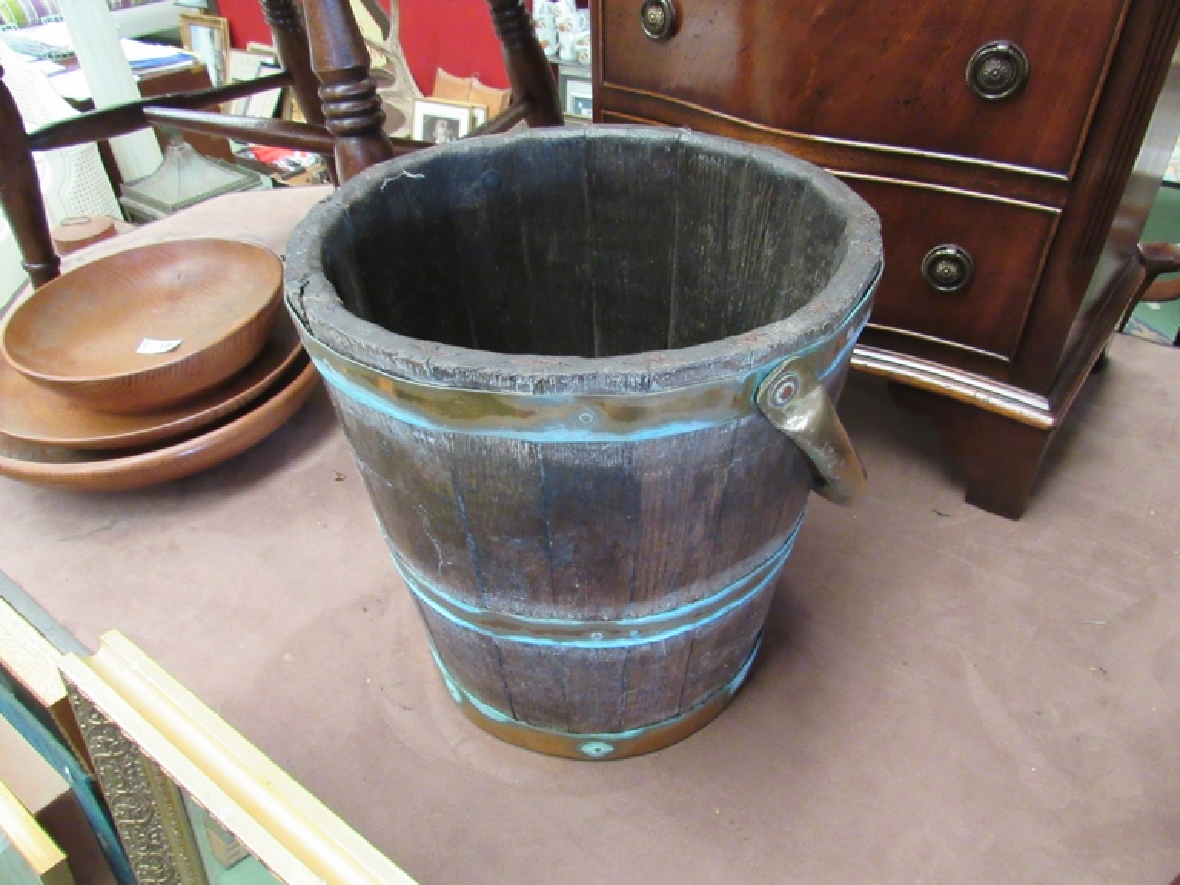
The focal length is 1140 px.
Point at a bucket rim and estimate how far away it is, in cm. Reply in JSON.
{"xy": [576, 371], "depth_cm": 54.6}
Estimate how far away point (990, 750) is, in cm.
78.5
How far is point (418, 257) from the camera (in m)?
0.807
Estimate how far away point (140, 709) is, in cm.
62.3
